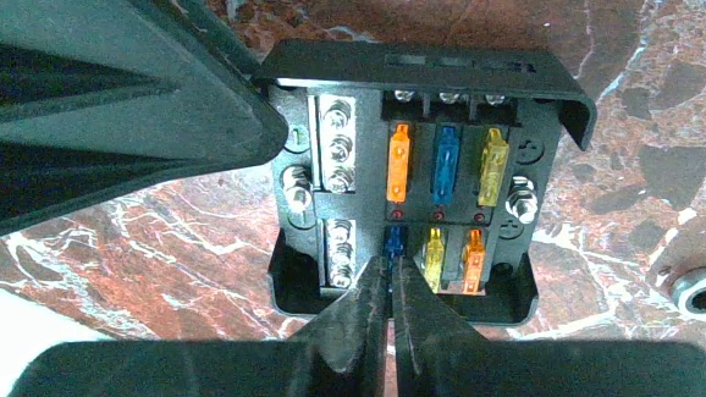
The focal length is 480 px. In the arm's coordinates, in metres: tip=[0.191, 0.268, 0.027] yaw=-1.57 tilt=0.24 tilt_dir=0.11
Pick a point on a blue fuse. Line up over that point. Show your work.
Blue fuse: at (393, 240)
Spot straight below the gripper: (375, 262)
Error right in the picture ≈ 0.005 m
Error up in the picture ≈ 0.007 m
Picture right, in the arm's axes = (cos(yaw), sin(yaw)) = (cos(-1.57), sin(-1.57)) = (0.001, -1.000)
Picture up, in the arm's axes = (-sin(yaw), cos(yaw)) = (1.000, 0.001)
Move = error right × picture right + error up × picture up = 0.005 × (0.001, -1.000) + 0.007 × (1.000, 0.001) = (0.007, -0.005) m
Goal = tip + move = (0.191, 0.268) + (0.007, -0.005) = (0.198, 0.263) m
Distance to move = √(0.007² + (-0.005)²) = 0.009 m
Lined up already (within 0.02 m)? 0.009 < 0.02, so yes
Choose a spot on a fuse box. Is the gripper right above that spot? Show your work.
Fuse box: at (415, 207)
Spot straight below the gripper: (375, 262)
Error right in the picture ≈ 0.012 m
Error up in the picture ≈ 0.018 m
Picture right, in the arm's axes = (cos(yaw), sin(yaw)) = (cos(-1.57), sin(-1.57)) = (0.001, -1.000)
Picture up, in the arm's axes = (-sin(yaw), cos(yaw)) = (1.000, 0.001)
Move = error right × picture right + error up × picture up = 0.012 × (0.001, -1.000) + 0.018 × (1.000, 0.001) = (0.018, -0.012) m
Goal = tip + move = (0.191, 0.268) + (0.018, -0.012) = (0.209, 0.256) m
Distance to move = √(0.018² + (-0.012)²) = 0.022 m
Lined up (within 0.02 m)? 0.022 ≥ 0.02, so no
